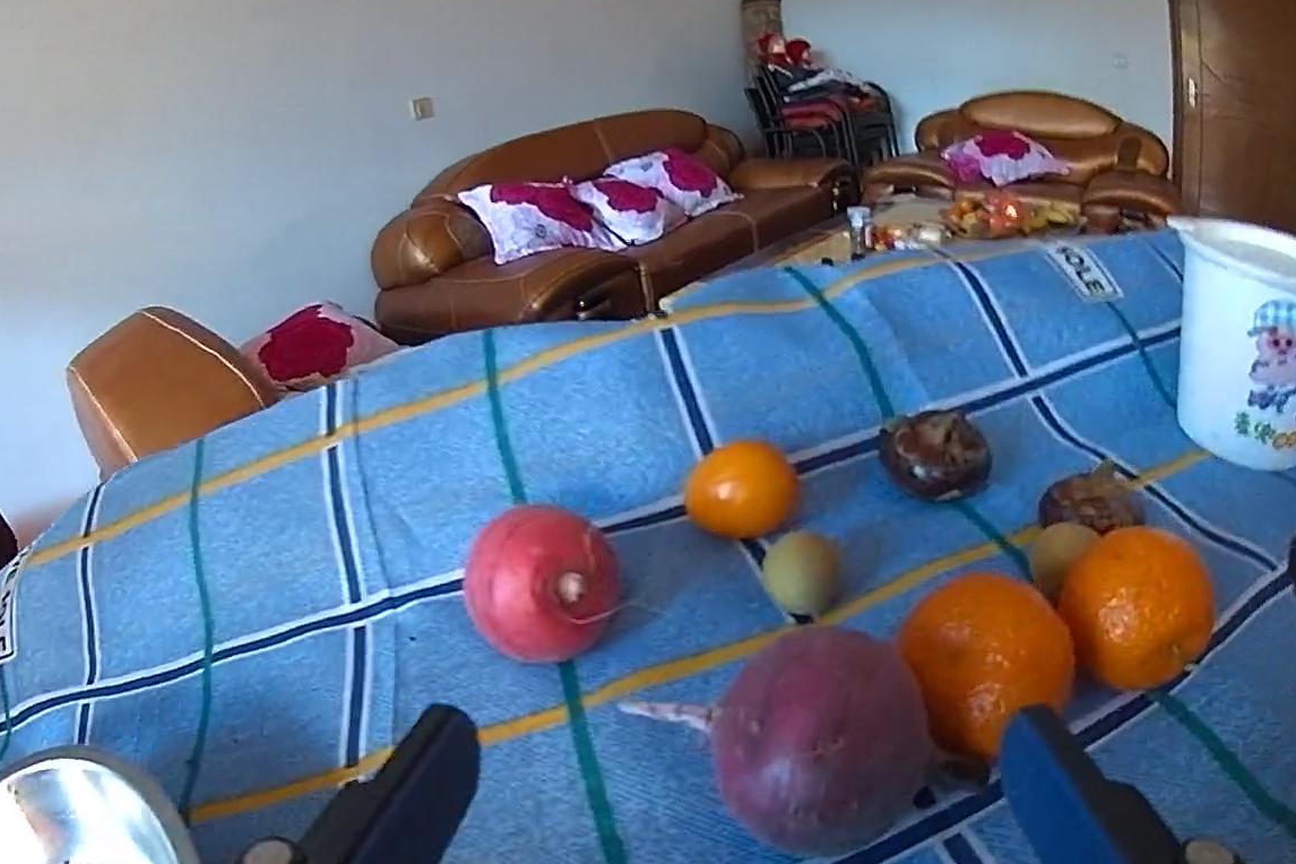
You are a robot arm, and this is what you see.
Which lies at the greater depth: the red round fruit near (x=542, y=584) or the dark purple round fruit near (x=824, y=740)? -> Looks like the red round fruit.
